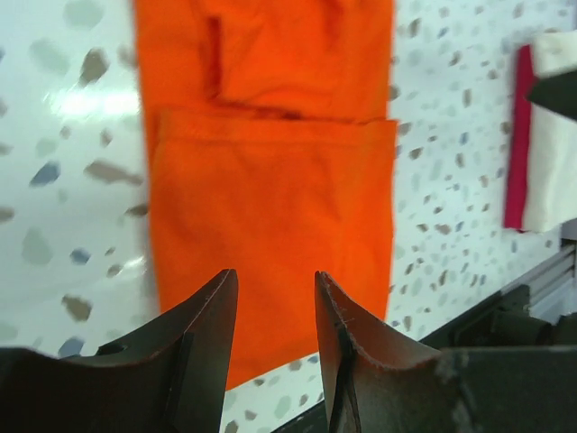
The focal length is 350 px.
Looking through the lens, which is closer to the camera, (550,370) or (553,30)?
(550,370)

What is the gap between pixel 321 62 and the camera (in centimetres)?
26.7

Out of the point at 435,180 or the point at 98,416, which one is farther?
the point at 435,180

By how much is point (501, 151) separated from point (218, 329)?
0.477 metres

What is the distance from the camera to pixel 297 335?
27.5 cm

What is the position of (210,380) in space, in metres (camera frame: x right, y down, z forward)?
(-0.023, 0.044, 0.096)

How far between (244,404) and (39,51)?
0.899 ft

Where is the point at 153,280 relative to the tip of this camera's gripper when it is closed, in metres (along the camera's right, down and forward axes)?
(-0.084, 0.016, 0.082)

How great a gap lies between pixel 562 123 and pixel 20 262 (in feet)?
1.800

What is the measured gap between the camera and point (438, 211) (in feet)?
1.303

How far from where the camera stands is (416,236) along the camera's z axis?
380 millimetres

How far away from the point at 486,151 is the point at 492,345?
258 mm

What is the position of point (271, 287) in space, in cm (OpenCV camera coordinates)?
(-1.7, 5.0, 26.1)

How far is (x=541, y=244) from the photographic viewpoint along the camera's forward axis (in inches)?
22.38

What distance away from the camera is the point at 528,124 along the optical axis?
0.446 metres

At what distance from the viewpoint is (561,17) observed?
506 mm

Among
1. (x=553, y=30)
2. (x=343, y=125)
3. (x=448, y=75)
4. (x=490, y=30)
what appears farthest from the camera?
(x=553, y=30)

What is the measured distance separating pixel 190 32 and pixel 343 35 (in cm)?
12.2

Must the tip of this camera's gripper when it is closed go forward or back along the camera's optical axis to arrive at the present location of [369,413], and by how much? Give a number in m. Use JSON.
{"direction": "back", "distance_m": 0.092}

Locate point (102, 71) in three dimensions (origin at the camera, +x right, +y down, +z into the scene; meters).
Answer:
(-0.110, -0.084, 0.199)

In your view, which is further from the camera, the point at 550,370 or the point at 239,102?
the point at 239,102

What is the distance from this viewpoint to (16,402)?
0.033m

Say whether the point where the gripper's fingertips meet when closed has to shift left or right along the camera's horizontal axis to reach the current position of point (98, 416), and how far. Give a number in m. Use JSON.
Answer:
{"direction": "left", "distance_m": 0.018}

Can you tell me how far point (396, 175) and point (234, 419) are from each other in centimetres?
26.1

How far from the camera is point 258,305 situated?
0.840ft

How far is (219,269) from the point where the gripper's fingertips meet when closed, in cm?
10.2

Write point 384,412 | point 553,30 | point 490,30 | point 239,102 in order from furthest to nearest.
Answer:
1. point 553,30
2. point 490,30
3. point 239,102
4. point 384,412
